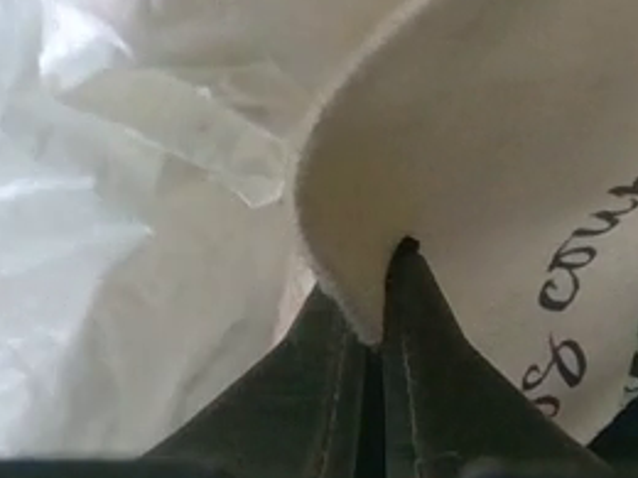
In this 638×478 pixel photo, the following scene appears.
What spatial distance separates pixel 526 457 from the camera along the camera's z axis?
79 mm

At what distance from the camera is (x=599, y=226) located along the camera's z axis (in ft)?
0.500

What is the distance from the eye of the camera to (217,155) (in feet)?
0.444

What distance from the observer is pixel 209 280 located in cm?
14.9

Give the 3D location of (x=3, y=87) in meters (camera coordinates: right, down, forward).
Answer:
(-0.040, -0.019, 0.136)

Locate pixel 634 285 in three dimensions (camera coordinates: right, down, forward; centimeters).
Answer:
(5.0, 0.7, 16.6)

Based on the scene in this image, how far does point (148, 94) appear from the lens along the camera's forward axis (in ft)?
0.425

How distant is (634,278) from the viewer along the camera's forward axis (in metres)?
0.165

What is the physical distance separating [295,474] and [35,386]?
7.7cm

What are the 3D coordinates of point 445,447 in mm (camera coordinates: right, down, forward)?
(10, 15, 81)

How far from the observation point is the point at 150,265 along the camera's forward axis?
0.144 m

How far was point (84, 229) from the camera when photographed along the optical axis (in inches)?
5.56

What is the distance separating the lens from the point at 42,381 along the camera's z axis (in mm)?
145
